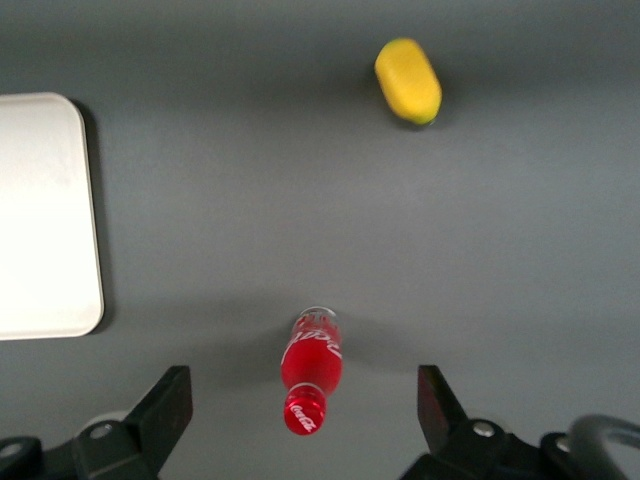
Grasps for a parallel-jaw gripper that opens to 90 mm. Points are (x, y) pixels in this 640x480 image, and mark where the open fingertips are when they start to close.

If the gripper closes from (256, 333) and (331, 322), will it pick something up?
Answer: No

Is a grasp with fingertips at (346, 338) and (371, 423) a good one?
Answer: No

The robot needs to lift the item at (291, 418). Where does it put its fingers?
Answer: [[274, 381], [342, 391]]

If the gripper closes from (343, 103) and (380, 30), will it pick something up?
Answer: No

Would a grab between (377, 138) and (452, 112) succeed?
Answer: No

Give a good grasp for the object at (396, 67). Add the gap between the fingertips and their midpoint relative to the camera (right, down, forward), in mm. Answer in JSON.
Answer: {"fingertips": [[389, 124], [423, 49]], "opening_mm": 83, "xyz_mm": [84, -157, 393]}

